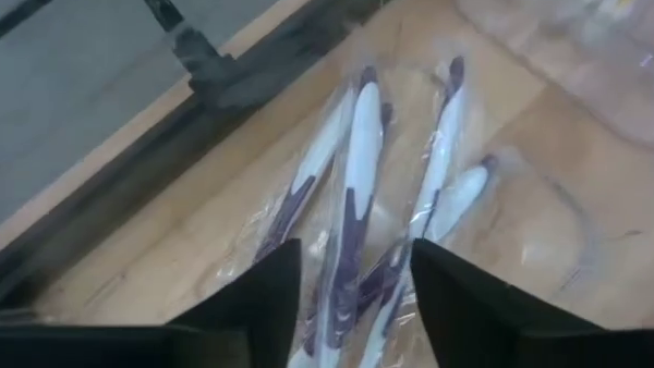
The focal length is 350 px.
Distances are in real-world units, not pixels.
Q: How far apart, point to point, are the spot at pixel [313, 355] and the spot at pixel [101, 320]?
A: Looks like 10.7 centimeters.
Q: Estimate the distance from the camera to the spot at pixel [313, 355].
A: I'd estimate 14.6 centimeters.
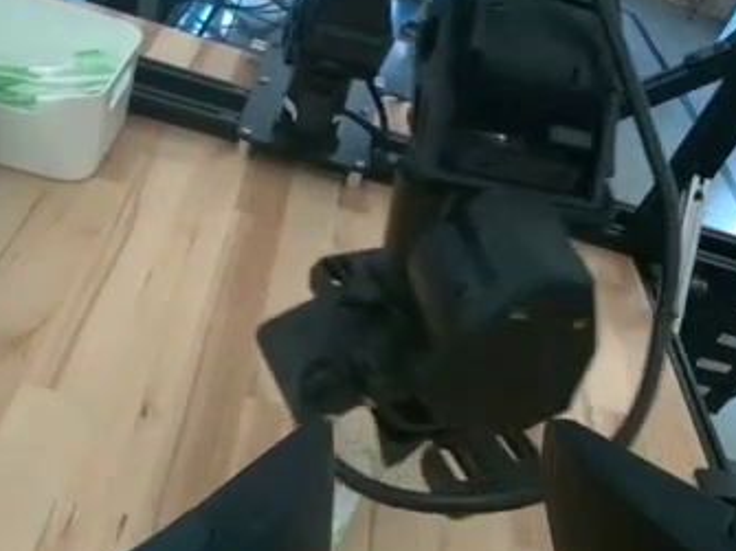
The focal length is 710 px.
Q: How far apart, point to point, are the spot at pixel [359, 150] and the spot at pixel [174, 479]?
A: Looks like 38.6 centimeters.
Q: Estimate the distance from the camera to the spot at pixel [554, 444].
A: I'd estimate 10.0 centimeters.
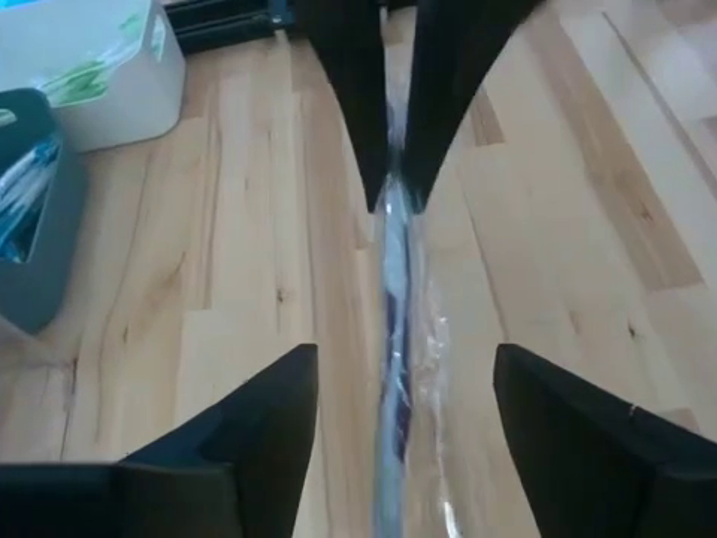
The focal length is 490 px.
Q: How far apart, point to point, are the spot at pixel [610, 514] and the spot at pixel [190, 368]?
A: Looks like 31.1 centimeters.
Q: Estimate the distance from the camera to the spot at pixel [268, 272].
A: I'd estimate 36.4 centimeters.
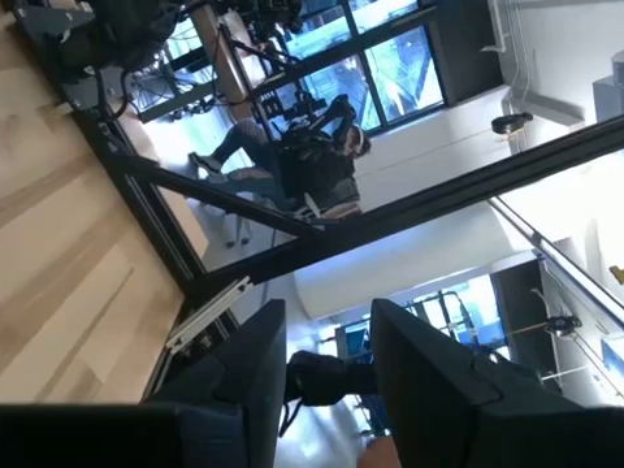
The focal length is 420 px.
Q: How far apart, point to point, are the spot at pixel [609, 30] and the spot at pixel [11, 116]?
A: Looks like 370.7 centimeters.
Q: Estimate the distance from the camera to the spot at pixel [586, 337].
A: I'd estimate 434.2 centimeters.
